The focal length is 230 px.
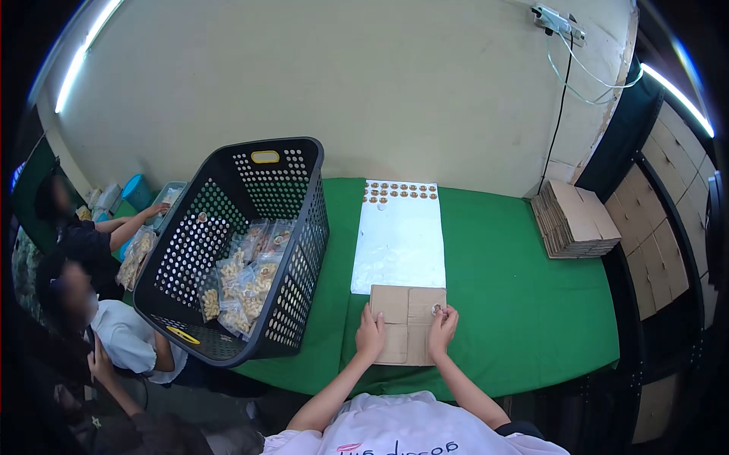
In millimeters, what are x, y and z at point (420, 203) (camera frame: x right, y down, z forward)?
(201, -105, 887)

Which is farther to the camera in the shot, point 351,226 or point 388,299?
point 351,226

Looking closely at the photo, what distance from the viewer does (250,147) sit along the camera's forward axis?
24.04 inches

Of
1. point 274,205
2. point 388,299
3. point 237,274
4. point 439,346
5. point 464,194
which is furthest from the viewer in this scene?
point 464,194

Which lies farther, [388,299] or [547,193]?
[547,193]

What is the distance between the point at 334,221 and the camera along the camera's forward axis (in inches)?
32.69

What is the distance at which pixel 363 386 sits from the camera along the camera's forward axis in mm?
513

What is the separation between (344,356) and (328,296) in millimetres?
189

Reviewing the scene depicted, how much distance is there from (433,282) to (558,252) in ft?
1.88

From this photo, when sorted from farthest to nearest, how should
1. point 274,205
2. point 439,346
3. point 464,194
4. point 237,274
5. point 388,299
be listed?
point 464,194, point 274,205, point 237,274, point 388,299, point 439,346

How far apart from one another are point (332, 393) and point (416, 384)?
0.27 meters

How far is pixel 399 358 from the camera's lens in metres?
0.49

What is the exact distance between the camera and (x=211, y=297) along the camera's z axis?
23.77 inches

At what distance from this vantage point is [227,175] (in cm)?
66.4

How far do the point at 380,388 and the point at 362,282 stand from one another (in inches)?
12.89

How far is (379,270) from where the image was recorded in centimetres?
73.6

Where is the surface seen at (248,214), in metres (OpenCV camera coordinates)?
(-0.456, -0.064, 0.804)

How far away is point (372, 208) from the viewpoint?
873 mm

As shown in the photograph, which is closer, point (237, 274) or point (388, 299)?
point (388, 299)

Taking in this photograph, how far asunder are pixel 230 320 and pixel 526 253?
3.583 ft

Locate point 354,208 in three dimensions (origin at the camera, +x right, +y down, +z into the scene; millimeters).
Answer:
(-51, -85, 868)

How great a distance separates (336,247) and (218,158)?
1.643 ft

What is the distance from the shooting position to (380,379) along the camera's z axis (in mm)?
537
